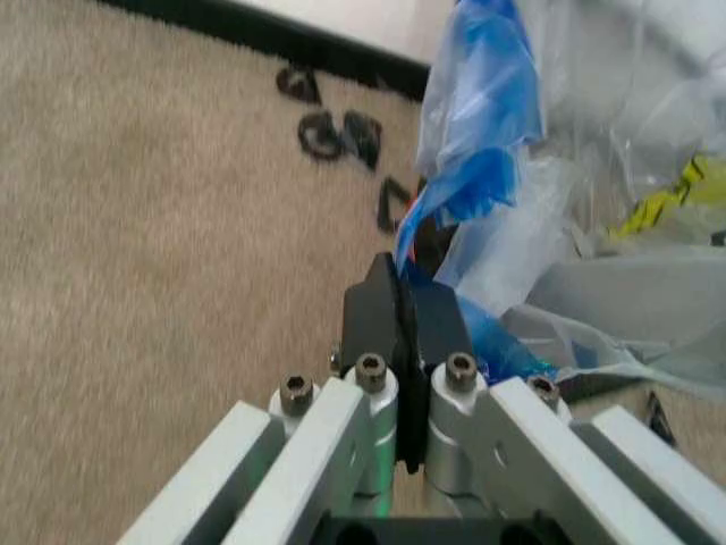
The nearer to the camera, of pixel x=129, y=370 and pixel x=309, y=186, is pixel x=129, y=370.
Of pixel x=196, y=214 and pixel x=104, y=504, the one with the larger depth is pixel x=196, y=214.
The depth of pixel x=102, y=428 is 33.6 centimeters.
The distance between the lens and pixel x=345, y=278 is 44.7 centimeters.
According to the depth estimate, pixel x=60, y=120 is 42.6 centimeters from the camera.
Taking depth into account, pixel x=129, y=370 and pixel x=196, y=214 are 14.6 centimeters apart.
